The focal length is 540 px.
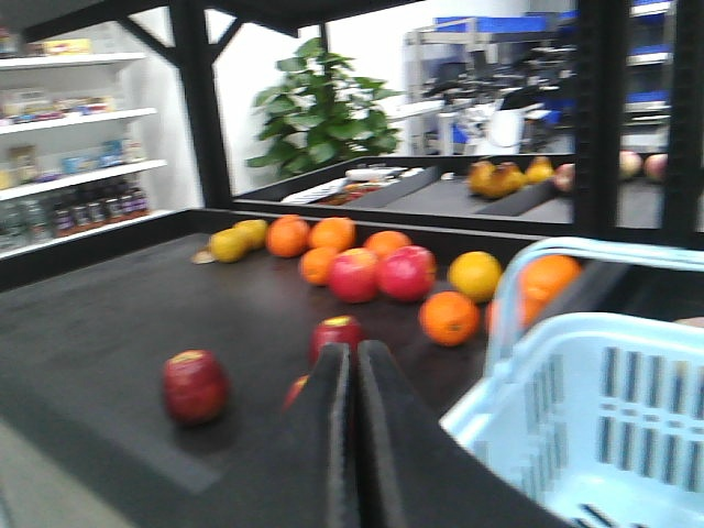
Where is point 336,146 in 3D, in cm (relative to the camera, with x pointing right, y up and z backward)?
(-7.4, 52.8, -283.0)

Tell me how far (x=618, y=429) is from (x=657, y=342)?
85mm

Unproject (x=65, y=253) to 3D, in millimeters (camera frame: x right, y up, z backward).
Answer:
(-674, -13, -1300)

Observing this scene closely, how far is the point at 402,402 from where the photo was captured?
0.296ft

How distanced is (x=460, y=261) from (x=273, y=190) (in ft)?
3.396

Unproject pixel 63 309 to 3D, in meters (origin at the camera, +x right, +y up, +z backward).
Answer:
(-0.548, -0.118, -1.049)

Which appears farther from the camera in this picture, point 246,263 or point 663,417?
point 246,263

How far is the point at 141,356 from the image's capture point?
81.4cm

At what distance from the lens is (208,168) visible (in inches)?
59.86

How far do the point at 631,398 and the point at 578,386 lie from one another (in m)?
0.040

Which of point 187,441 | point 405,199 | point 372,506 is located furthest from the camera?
point 405,199

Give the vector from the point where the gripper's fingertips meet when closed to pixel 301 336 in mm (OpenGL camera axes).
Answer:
(-73, -103, -698)

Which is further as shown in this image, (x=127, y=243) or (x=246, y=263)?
(x=127, y=243)

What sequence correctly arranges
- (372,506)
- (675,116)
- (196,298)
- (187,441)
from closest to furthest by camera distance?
1. (372,506)
2. (187,441)
3. (675,116)
4. (196,298)

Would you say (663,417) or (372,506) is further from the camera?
(663,417)

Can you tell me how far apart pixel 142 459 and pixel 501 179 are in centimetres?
118.2

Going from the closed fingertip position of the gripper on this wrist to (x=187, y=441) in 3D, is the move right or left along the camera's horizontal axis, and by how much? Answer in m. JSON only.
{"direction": "left", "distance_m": 0.175}

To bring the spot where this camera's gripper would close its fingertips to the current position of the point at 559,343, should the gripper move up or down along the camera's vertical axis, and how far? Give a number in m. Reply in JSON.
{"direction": "down", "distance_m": 0.046}

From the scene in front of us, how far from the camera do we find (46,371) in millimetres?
802

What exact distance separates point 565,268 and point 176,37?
1.120 meters

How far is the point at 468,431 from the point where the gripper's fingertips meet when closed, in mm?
244

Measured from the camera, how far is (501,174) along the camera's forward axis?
58.08 inches

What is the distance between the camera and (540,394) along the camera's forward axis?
1.371 ft

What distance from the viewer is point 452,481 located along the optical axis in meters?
0.068

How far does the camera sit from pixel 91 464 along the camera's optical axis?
1.843 feet

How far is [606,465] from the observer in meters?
0.461

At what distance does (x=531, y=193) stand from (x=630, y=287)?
0.657m
